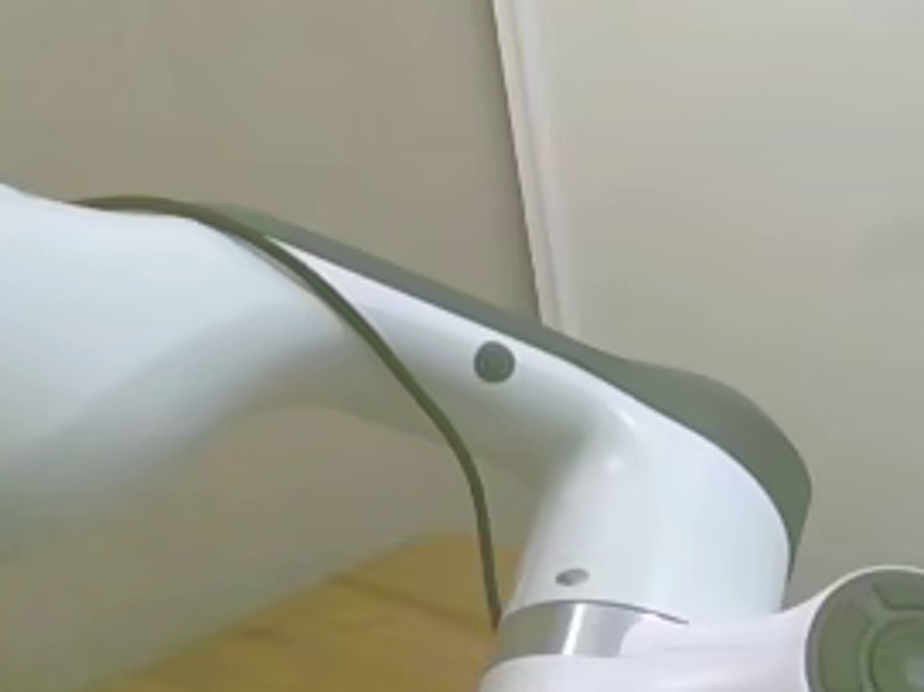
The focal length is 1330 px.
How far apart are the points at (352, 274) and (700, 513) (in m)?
0.14
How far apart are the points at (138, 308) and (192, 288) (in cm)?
2.0
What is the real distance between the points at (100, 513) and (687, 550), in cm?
18.1
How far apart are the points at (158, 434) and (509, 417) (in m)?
0.13
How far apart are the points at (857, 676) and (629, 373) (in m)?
0.14
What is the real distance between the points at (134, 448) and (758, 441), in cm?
21.3
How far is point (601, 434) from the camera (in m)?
0.47
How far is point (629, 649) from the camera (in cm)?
41.2
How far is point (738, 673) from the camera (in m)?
0.39
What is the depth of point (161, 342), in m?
0.36
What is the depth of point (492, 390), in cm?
45.1
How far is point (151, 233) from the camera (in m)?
0.39
